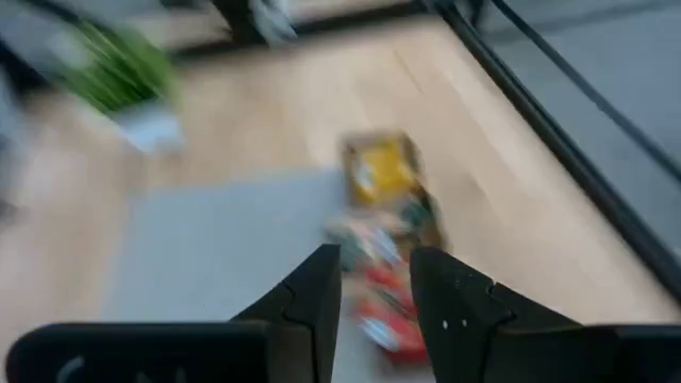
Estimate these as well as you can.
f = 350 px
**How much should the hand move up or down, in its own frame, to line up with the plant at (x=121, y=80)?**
up: 4.0 centimeters

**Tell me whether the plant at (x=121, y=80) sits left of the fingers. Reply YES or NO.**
YES

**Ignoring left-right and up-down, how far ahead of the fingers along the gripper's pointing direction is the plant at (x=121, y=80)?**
33.0 centimeters

